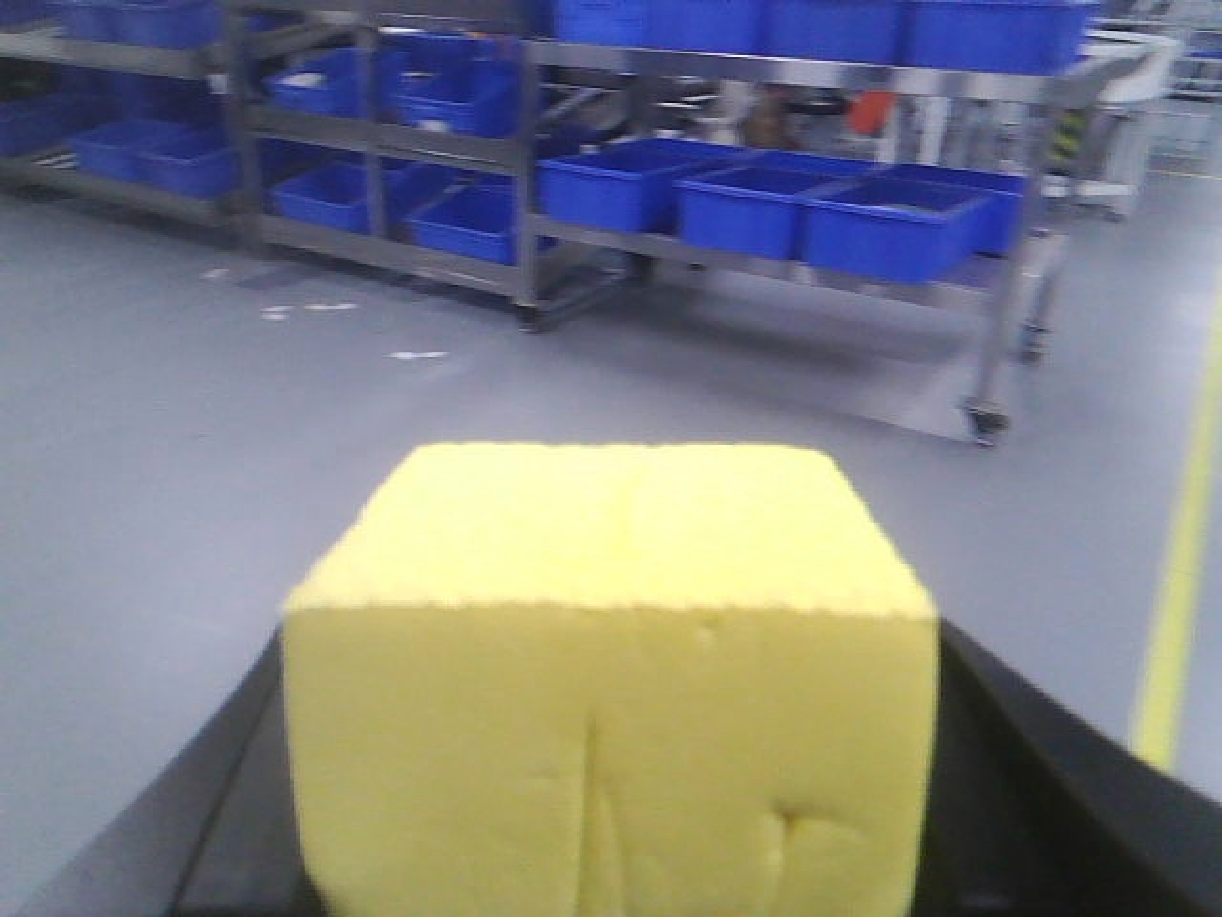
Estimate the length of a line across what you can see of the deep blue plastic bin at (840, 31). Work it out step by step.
Actual size: about 28.0 cm
Edges: (766, 31), (902, 31)
Size in the image = 902 - 766 = 136 px
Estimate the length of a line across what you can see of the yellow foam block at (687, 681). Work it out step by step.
Actual size: about 5.4 cm
Edges: (287, 681), (934, 681)
Size in the image = 934 - 287 = 647 px
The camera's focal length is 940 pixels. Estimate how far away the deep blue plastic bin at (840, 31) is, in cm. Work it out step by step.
Depth = focal length * actual size / size in the image = 940 * 28.0 / 136 = 193.5 cm
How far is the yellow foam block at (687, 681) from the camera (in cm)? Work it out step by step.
Depth = focal length * actual size / size in the image = 940 * 5.4 / 647 = 7.8 cm
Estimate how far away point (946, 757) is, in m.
0.10
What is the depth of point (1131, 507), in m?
2.08
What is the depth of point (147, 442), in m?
2.22
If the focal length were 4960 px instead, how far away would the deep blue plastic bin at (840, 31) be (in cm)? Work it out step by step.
Depth = focal length * actual size / size in the image = 4960 * 28.0 / 136 = 1021.2 cm
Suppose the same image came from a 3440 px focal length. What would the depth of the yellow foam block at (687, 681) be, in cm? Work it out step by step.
Depth = focal length * actual size / size in the image = 3440 * 5.4 / 647 = 28.7 cm
